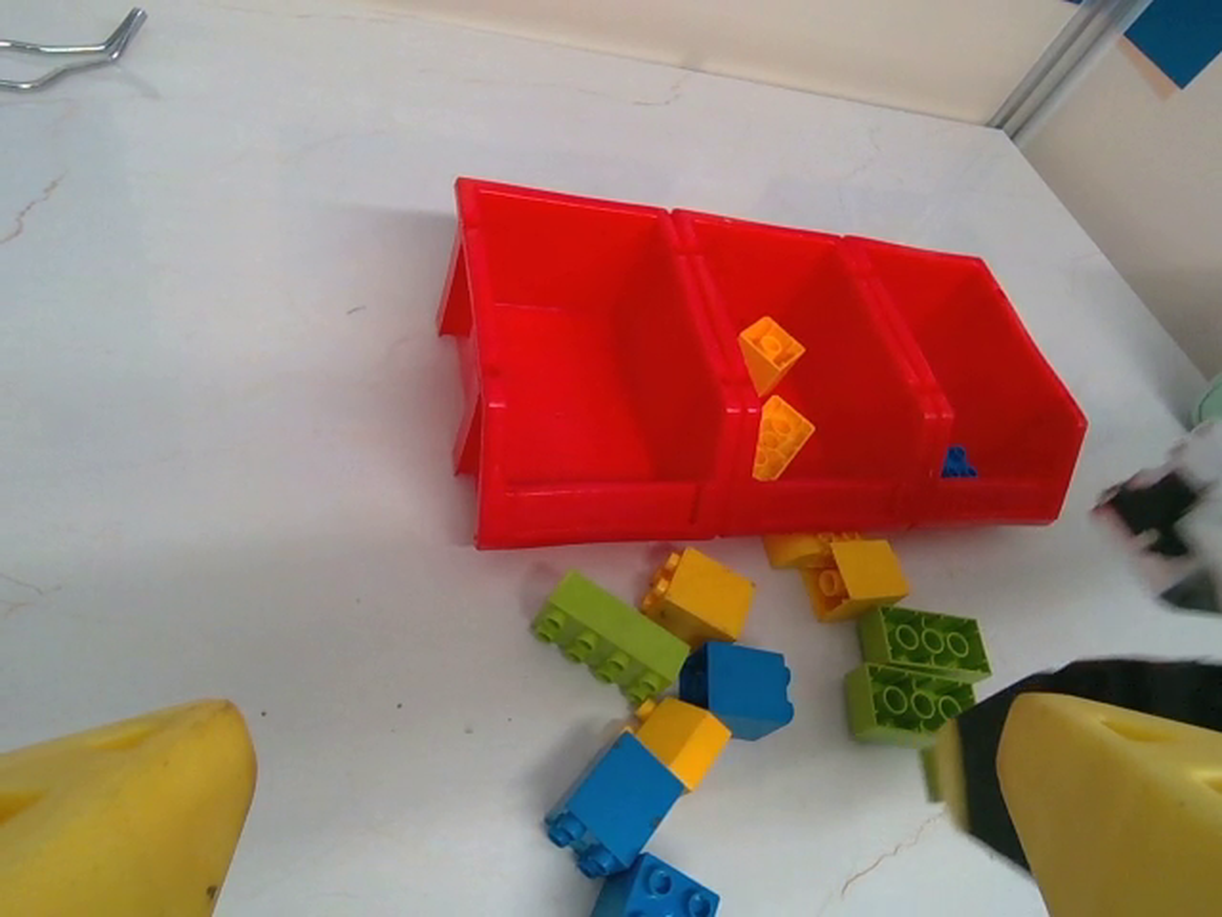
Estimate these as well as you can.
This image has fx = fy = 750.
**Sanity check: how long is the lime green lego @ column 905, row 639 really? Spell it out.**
seven centimetres

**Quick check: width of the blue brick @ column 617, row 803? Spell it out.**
five centimetres

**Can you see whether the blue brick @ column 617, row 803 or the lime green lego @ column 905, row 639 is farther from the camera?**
the lime green lego

